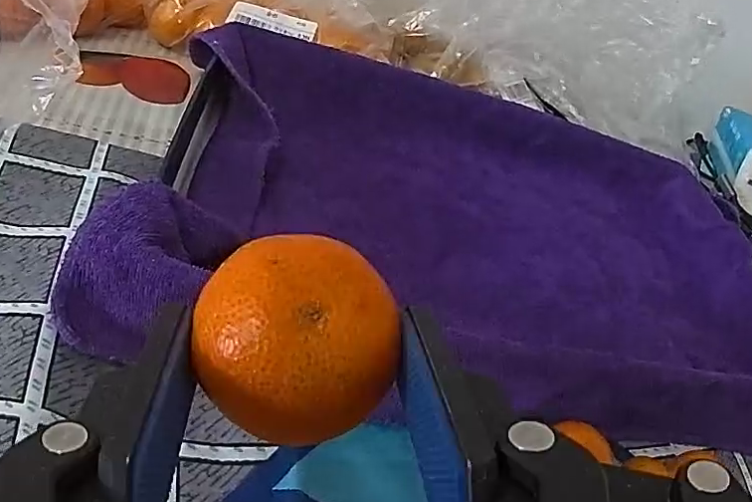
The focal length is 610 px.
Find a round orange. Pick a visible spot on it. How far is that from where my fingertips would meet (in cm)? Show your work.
Where the fingertips would meet: pixel (295, 324), depth ≈ 13.1 cm
Round orange: pixel (296, 336), depth ≈ 9.7 cm
Forward = object depth − fingertip depth = 9.7 − 13.1 = -3.4 cm
Right of the fingertips ≈ 0.0 cm
Down from the fingertips ≈ -0.7 cm
Distance = √(forward² + right² + down²) = √((-3.4)² + 0.0² + (-0.7)²) = 3.5 cm
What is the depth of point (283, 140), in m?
0.312
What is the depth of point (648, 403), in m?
0.195
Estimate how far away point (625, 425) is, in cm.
19.9
